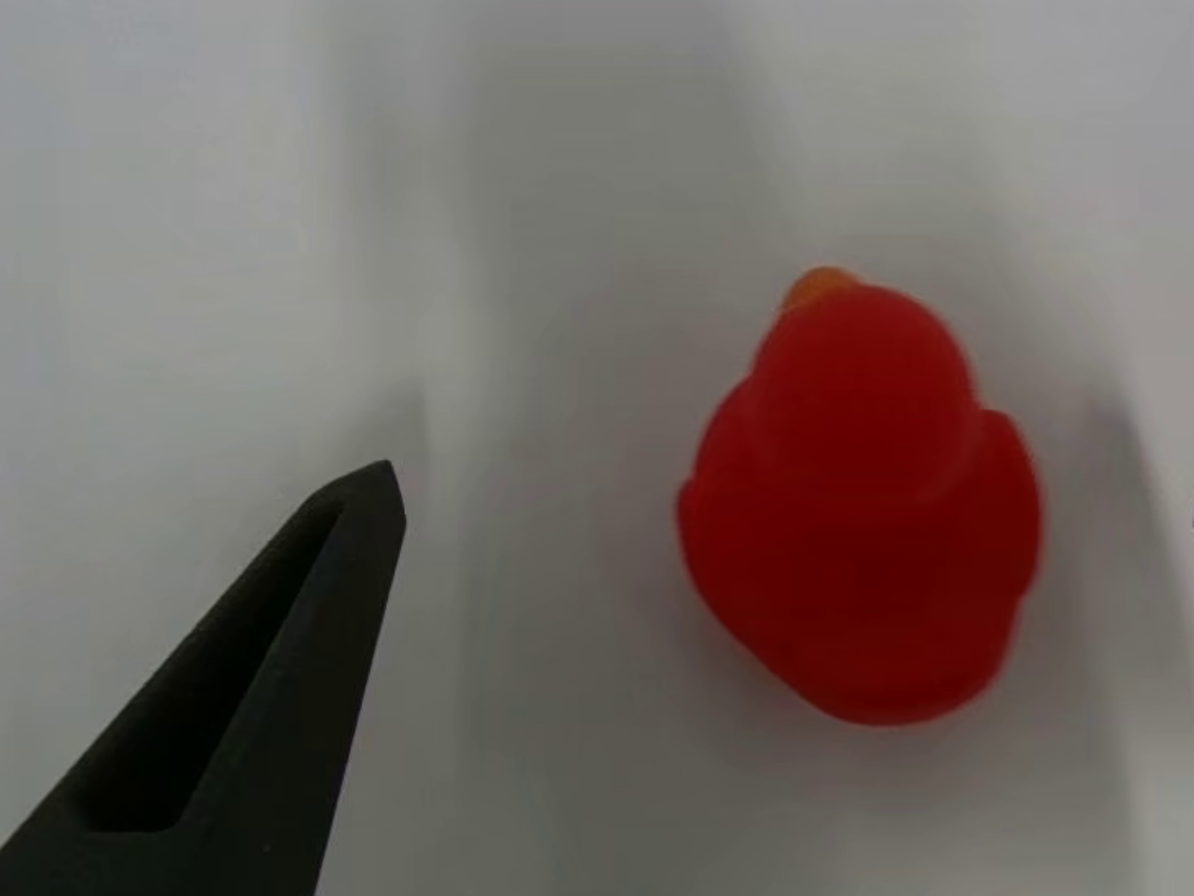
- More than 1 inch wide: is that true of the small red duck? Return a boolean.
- true
